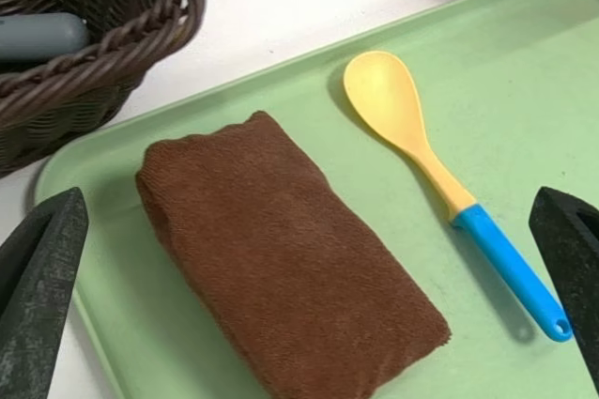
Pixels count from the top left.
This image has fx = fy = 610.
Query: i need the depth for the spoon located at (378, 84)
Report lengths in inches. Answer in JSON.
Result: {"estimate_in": 13.5}
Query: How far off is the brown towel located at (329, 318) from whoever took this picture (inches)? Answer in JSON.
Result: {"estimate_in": 9.0}
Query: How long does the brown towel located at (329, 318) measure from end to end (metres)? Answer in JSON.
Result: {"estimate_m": 0.128}
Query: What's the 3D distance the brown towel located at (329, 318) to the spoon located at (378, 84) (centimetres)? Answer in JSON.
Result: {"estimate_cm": 16.7}
